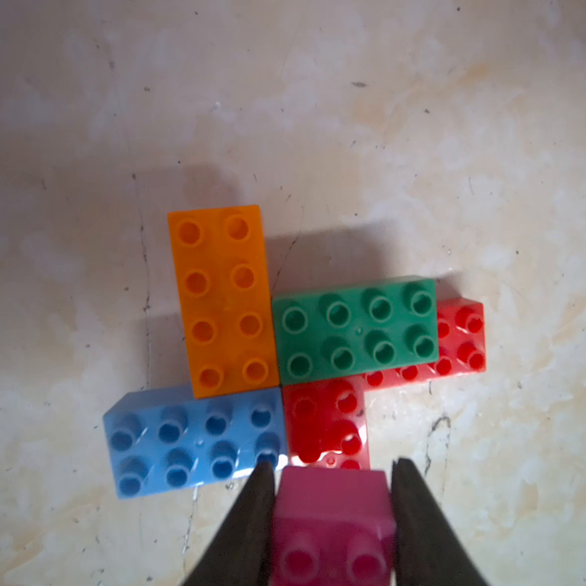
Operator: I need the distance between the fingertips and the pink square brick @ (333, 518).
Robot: 1.6 cm
